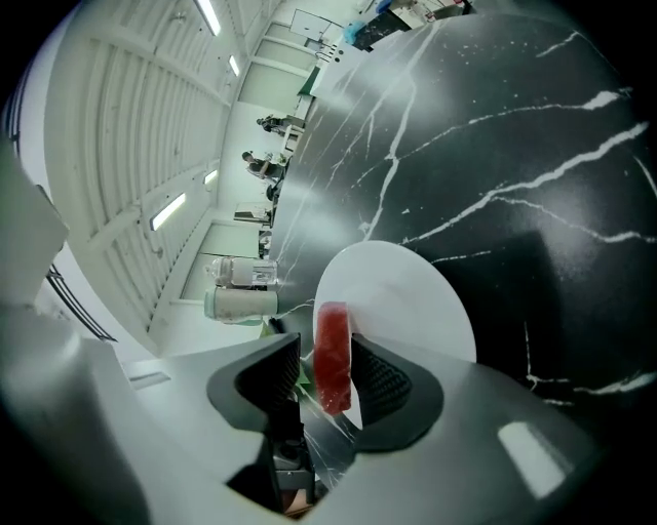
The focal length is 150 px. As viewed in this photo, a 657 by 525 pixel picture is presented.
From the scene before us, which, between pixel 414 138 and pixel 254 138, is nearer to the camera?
pixel 414 138

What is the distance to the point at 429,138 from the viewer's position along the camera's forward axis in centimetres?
7.5

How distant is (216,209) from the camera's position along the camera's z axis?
5312 millimetres

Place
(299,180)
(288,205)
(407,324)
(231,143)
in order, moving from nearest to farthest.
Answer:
(407,324), (299,180), (288,205), (231,143)

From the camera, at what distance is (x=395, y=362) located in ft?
0.235

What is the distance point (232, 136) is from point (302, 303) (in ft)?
21.497

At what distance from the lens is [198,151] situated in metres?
2.842

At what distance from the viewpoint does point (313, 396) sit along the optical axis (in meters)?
0.192

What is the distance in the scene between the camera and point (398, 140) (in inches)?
3.81

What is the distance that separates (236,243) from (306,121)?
5002 millimetres

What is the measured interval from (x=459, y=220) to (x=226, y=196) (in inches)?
277.02

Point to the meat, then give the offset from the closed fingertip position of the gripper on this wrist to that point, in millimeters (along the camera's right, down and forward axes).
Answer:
(333, 354), offset (12, 2, -26)

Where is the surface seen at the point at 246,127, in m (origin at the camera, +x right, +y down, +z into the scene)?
(-2.662, -4.491, 4.035)

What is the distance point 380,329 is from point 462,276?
62mm

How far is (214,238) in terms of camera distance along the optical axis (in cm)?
456.5

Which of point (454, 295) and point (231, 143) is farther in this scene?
point (231, 143)

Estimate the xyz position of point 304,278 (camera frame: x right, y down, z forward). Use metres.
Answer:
(-0.033, 0.032, 0.248)

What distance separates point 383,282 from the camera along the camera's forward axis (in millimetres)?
99
